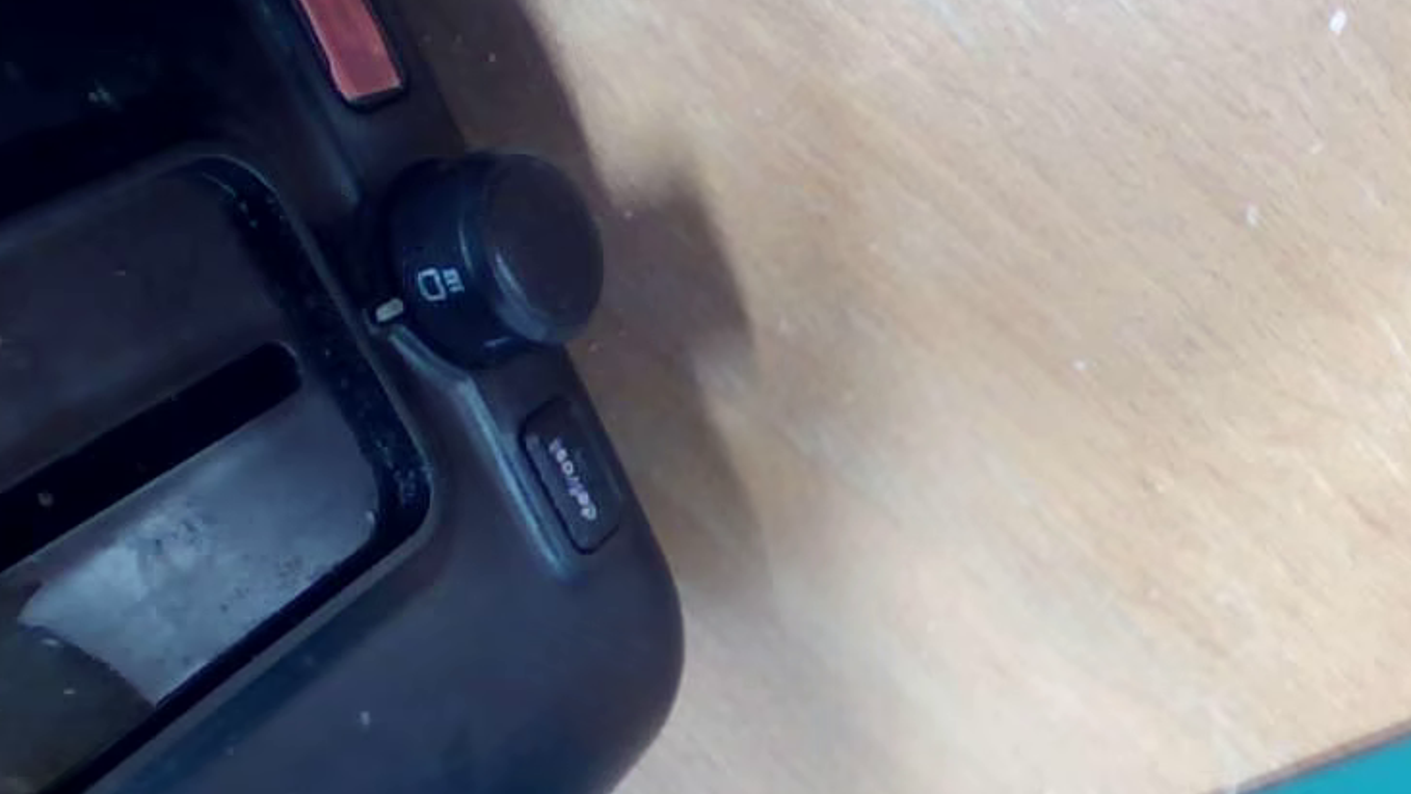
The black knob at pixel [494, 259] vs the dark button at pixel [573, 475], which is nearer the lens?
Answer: the black knob
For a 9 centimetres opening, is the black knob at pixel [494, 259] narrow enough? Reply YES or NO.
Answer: YES
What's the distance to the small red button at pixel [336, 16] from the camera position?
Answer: 25.4 centimetres
